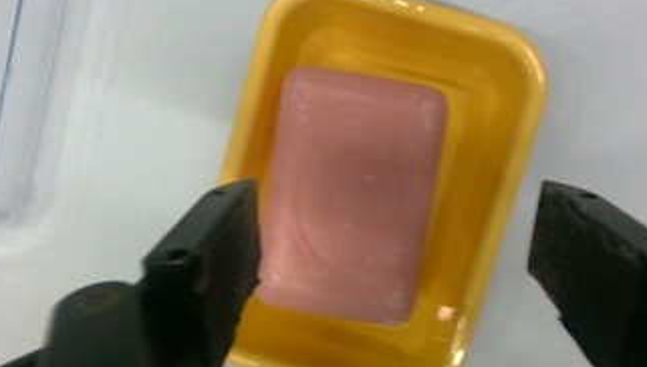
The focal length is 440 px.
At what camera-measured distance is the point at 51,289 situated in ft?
0.624

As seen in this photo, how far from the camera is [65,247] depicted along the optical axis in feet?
0.618

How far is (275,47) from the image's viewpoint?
5.55 inches

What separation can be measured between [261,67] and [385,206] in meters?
0.059

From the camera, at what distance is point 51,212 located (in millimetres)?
188

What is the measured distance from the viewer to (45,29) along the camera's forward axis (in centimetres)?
18.3

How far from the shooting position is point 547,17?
163 mm

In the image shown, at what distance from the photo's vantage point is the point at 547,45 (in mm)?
164

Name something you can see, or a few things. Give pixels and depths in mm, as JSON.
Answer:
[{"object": "pink soap bar", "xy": [353, 192], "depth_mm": 133}, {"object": "yellow dish", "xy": [488, 192], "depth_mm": 140}]

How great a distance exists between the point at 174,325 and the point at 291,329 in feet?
0.313

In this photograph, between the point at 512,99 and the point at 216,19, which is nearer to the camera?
the point at 512,99

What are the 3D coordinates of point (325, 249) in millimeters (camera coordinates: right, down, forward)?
(1, 20, 135)

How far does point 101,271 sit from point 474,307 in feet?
0.490

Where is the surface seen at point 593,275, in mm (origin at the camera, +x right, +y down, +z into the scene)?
(50, 17, 77)

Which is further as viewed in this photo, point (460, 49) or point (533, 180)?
point (533, 180)

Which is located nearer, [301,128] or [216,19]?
[301,128]

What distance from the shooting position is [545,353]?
0.171 meters

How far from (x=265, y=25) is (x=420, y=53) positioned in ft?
0.176
